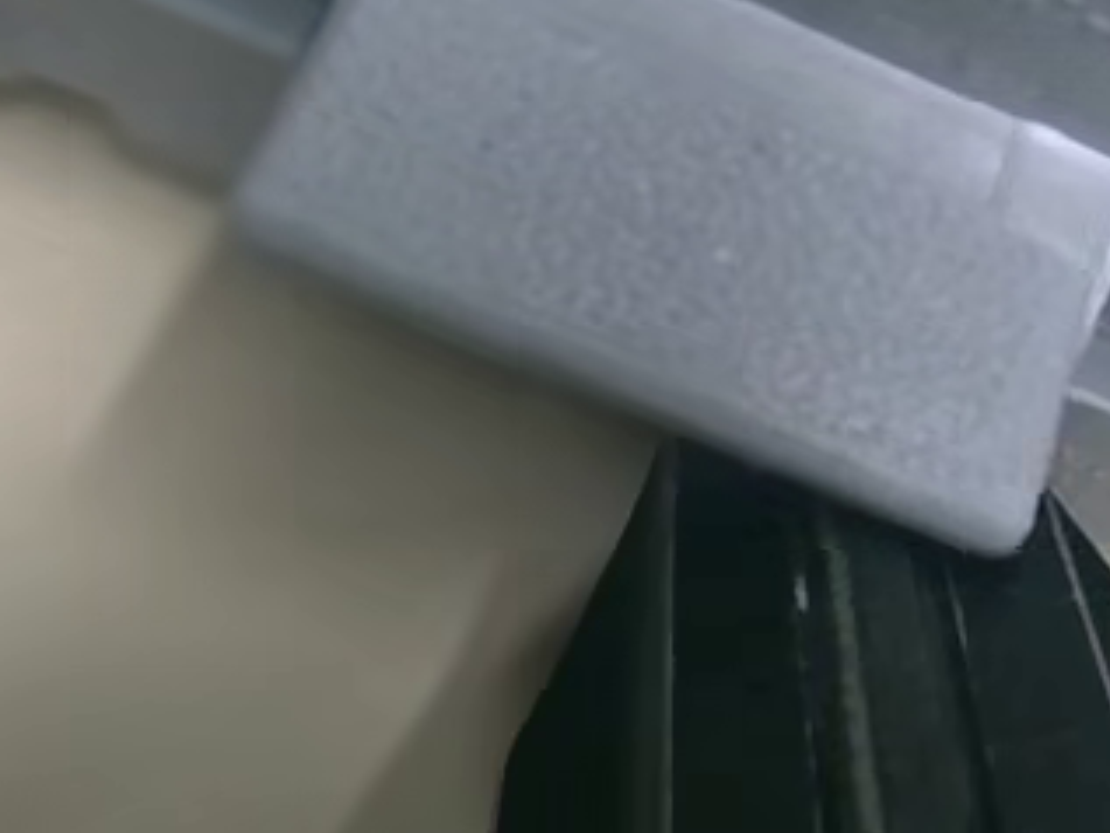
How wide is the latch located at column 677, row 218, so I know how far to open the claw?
About 1.8cm.
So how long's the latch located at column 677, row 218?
About 3.6cm.
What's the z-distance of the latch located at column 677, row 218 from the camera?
About 6.0cm.
